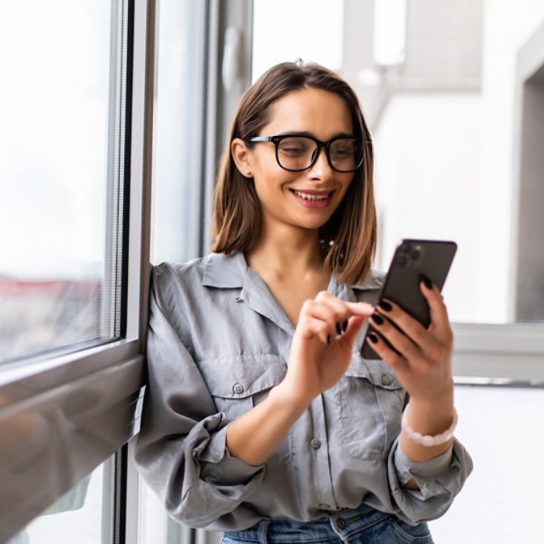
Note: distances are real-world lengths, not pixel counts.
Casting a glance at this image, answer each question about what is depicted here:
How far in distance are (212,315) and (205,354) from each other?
73mm

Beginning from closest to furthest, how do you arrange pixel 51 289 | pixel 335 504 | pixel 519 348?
pixel 51 289
pixel 335 504
pixel 519 348

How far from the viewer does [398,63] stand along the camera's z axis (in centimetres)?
228

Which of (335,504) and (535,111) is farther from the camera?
(535,111)

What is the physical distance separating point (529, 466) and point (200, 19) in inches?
63.2

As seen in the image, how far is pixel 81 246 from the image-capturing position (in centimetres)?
120

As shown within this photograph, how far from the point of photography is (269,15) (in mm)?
2346

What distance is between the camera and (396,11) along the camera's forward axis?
2.28 m

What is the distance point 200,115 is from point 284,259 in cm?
95

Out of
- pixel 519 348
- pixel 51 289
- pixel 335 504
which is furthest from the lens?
pixel 519 348

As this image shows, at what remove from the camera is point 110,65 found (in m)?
1.33

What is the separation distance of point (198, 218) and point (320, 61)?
22.9 inches

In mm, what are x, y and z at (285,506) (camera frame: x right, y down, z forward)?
(22, 387, 1307)

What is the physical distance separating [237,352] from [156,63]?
535mm

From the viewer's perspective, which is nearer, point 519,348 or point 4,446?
point 4,446

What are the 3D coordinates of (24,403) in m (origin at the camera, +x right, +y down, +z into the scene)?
(-0.26, 0.14, 0.82)

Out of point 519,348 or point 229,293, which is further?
point 519,348

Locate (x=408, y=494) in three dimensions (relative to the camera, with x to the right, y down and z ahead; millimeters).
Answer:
(235, 383, 1364)

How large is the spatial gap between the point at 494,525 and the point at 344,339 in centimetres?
143

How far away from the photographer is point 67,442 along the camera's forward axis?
96 cm

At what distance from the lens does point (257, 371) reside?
1.34m

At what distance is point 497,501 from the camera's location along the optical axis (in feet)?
7.50

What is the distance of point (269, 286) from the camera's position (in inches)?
57.2
